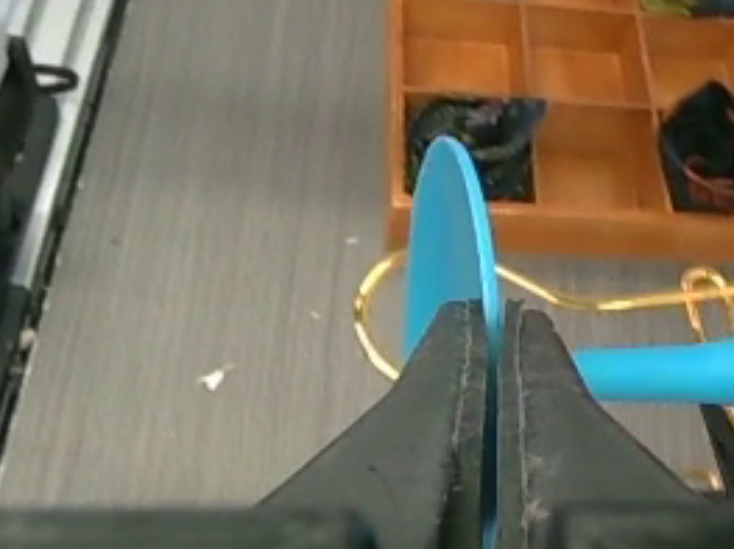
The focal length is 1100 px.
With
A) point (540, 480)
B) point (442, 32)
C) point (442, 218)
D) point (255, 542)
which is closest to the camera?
point (255, 542)

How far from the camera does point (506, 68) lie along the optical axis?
75.6 centimetres

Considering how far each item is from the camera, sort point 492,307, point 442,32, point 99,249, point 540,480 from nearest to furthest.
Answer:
point 540,480, point 492,307, point 99,249, point 442,32

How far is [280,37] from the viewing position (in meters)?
0.759

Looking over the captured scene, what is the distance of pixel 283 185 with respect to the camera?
702 mm

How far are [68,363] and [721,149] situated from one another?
41.3 centimetres

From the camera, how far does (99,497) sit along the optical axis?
23.57 inches

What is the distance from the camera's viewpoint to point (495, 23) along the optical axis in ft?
2.451

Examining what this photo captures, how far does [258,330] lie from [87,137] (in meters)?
0.171

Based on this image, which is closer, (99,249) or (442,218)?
(442,218)

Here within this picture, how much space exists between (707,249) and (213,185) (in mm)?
316

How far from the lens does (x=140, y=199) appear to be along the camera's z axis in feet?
2.253

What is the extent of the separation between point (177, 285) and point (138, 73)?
0.524 ft

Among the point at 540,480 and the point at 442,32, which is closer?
the point at 540,480

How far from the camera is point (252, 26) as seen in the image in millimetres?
761

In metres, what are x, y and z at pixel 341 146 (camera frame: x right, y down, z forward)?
(-0.015, -0.084, 0.721)

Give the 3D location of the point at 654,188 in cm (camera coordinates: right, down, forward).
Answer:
(18.3, -5.5, 68.3)

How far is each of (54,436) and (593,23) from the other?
1.433 ft

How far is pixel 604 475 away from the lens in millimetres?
87

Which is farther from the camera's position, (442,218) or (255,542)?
(442,218)

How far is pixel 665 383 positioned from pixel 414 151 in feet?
1.637

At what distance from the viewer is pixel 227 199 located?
0.692m

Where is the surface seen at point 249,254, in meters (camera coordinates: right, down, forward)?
(-0.069, -0.013, 0.675)
